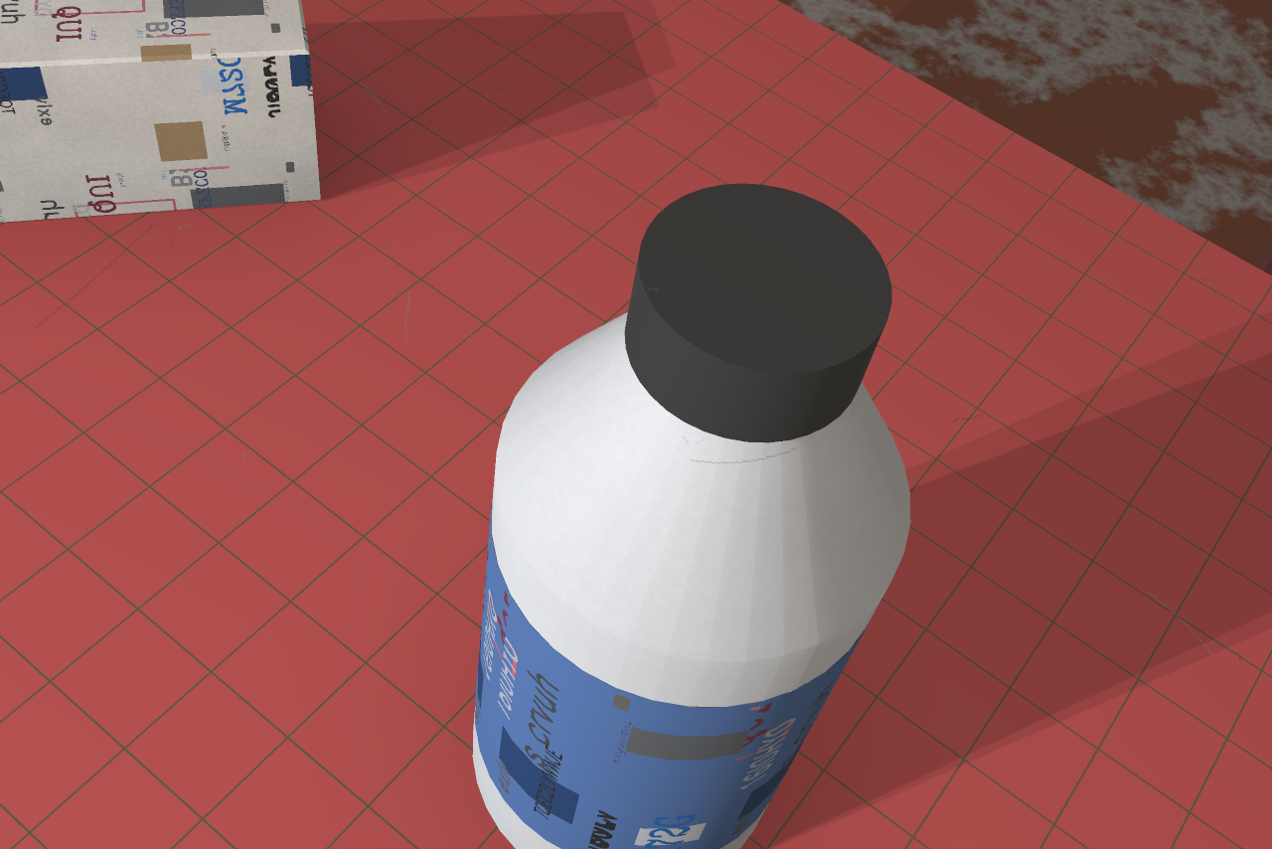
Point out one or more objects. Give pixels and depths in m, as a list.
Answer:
- bottle [688,533]: 0.165 m

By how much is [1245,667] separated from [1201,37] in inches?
70.51

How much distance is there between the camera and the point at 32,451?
0.284 meters

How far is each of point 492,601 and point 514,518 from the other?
27 millimetres

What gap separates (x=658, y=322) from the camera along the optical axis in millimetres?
151

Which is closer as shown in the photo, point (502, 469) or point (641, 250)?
point (641, 250)

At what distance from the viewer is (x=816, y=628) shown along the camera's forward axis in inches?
6.83

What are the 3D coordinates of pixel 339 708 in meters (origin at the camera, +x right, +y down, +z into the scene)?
(-0.057, 0.054, 0.258)

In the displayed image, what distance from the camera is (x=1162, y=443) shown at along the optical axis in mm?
327

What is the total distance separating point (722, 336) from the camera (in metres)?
0.150

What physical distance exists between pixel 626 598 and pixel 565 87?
23.9cm

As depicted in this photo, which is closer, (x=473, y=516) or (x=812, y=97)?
(x=473, y=516)

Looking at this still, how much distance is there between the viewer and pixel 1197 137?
5.631 feet

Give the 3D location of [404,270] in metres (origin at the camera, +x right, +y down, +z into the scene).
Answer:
(-0.056, -0.037, 0.328)

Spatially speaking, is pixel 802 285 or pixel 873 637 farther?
pixel 873 637

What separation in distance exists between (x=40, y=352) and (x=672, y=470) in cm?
19.5

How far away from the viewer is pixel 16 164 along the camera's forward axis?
0.308 m

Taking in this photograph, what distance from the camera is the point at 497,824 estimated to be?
24.8 cm
